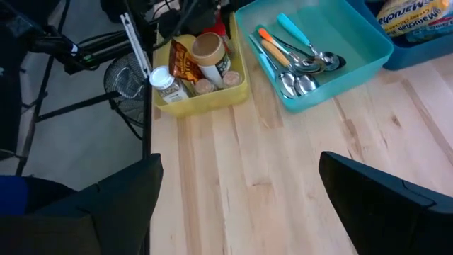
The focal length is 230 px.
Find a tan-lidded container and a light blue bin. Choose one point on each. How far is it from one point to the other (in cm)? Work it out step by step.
Tan-lidded container: pixel (208, 52), depth ≈ 41.0 cm
Light blue bin: pixel (340, 32), depth ≈ 45.9 cm
Gap in the image plane ≈ 26.7 cm
Depth gap = 45.9 − 41.0 = 4.9 cm
Total distance = √(gap in the image plane² + depth gap²) = √(26.7² + 4.9²) = 27.1 cm
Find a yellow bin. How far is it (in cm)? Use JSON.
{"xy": [202, 103], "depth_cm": 44.7}
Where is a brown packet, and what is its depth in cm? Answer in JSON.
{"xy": [182, 66], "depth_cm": 43.2}
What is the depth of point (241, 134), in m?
0.438
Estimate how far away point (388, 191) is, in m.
0.069
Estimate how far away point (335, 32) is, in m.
0.466
